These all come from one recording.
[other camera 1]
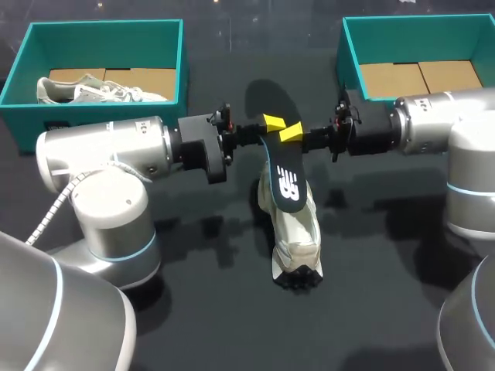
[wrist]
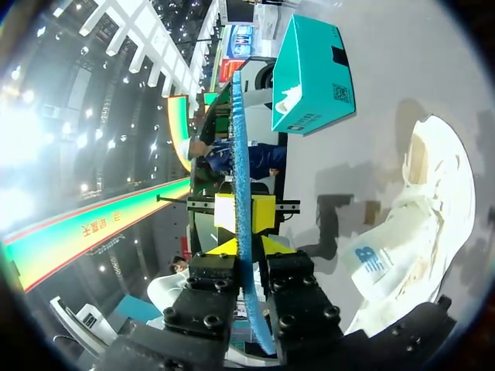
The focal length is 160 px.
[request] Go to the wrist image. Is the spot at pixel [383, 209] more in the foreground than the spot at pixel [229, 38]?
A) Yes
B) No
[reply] A) Yes
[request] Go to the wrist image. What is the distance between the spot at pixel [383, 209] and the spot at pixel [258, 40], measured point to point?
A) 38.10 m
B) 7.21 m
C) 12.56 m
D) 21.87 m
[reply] B) 7.21 m
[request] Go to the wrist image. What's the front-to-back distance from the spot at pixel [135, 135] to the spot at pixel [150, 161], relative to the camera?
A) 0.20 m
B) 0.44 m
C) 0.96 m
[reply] C) 0.96 m
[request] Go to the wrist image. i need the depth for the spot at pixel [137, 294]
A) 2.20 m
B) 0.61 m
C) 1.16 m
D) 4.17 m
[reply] D) 4.17 m
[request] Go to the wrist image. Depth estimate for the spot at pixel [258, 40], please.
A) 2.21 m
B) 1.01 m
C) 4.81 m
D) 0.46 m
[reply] C) 4.81 m
